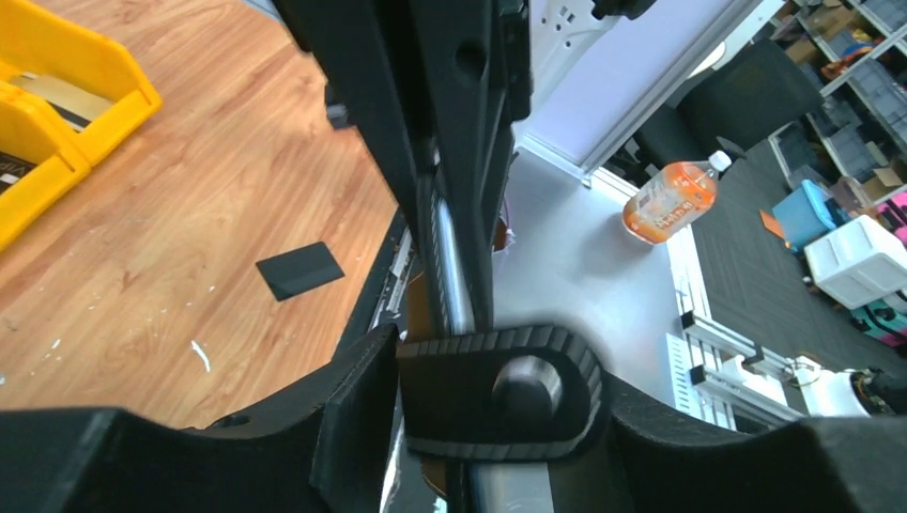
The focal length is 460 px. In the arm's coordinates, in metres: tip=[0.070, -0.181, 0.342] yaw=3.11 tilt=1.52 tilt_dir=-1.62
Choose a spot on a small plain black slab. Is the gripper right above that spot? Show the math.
Small plain black slab: at (301, 269)
Going straight down, the gripper lands at: (459, 318)
Offset right in the picture ≈ -0.038 m
Offset up in the picture ≈ 0.224 m
Picture right, in the arm's axes = (cos(yaw), sin(yaw)) = (cos(3.11), sin(3.11)) = (-1.000, 0.032)
Picture up, in the arm's axes = (-sin(yaw), cos(yaw)) = (-0.032, -1.000)
Move = offset right * picture right + offset up * picture up = -0.038 * (-1.000, 0.032) + 0.224 * (-0.032, -1.000) = (0.031, -0.225) m
Target = tip + move = (0.070, -0.181) + (0.031, -0.225) = (0.101, -0.406) m
Length of the move = sqrt(0.031^2 + (-0.225)^2) = 0.227 m
Lined up (within 0.02 m)? 0.227 >= 0.02, so no
